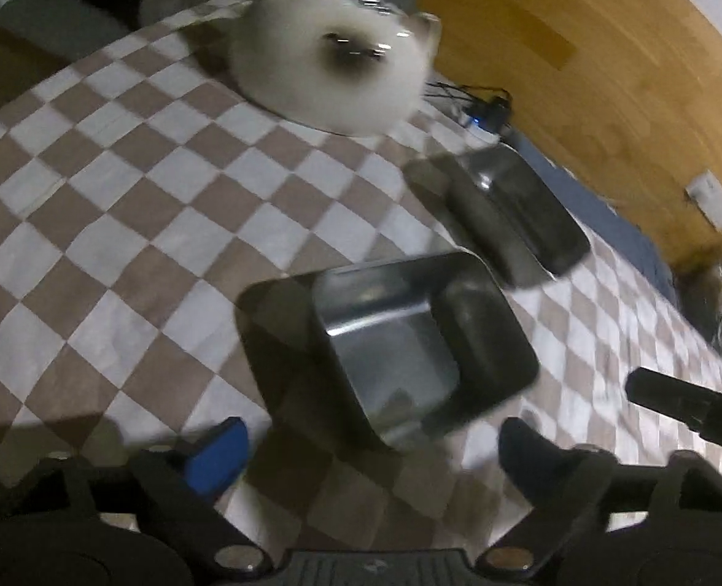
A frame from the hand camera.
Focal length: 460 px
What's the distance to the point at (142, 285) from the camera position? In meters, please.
0.242
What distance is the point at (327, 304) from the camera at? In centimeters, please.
26.7
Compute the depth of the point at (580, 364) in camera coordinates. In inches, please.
14.6
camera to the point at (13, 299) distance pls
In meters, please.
0.200
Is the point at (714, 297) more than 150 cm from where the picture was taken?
no
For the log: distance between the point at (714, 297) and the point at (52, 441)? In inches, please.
51.0
